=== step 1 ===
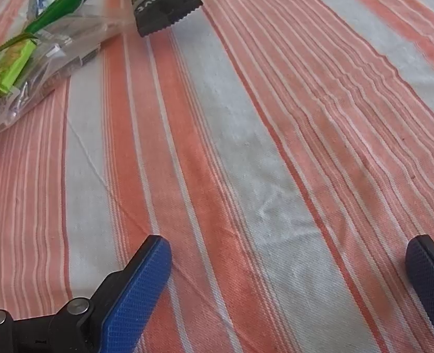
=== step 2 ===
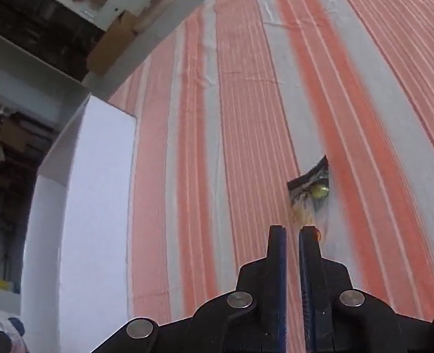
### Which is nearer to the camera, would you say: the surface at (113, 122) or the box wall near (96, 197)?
In the comparison between the surface at (113, 122) and the box wall near (96, 197), the closer to the camera is the box wall near (96, 197).

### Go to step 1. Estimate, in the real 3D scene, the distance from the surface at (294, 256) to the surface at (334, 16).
The vector from the surface at (294, 256) to the surface at (334, 16) has a length of 6.6 inches.

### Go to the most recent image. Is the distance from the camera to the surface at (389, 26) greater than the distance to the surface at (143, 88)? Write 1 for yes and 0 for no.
0

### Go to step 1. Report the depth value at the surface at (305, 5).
Relative to the camera, the surface at (305, 5) sits at a depth of 7.9 inches.

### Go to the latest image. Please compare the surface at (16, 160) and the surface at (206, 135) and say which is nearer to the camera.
Looking at the surface at (16, 160) and the surface at (206, 135), the camera sits closer to the surface at (206, 135).

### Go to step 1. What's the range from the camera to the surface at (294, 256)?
The range from the camera to the surface at (294, 256) is 4.5 inches.

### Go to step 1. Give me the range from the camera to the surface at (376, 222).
The photo places the surface at (376, 222) at a depth of 4.5 inches.

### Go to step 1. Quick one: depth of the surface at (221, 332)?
The photo places the surface at (221, 332) at a depth of 4.2 inches.

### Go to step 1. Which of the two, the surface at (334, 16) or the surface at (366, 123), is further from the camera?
Of the surface at (334, 16) and the surface at (366, 123), the camera is farther from the surface at (334, 16).

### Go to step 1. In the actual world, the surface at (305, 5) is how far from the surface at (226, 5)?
Straight-line distance, the surface at (305, 5) to the surface at (226, 5): 2.4 inches.

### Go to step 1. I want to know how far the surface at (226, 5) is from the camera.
The distance between the lens and the surface at (226, 5) is 8.5 inches.

